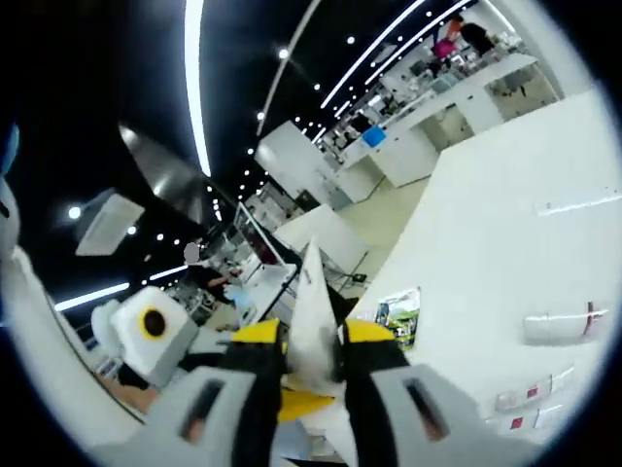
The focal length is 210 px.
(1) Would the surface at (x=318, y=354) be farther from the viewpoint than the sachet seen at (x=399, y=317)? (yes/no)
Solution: No.
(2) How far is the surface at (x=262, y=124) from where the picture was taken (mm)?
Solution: Depth: 3873 millimetres.
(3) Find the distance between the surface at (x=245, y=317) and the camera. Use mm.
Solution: I'd estimate 572 millimetres.
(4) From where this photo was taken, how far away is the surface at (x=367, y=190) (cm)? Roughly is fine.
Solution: Approximately 364 centimetres.
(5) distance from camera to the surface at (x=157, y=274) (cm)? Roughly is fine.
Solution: Somewhere near 420 centimetres.
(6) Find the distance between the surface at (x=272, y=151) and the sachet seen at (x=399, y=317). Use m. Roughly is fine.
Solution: 4.58 metres or so.
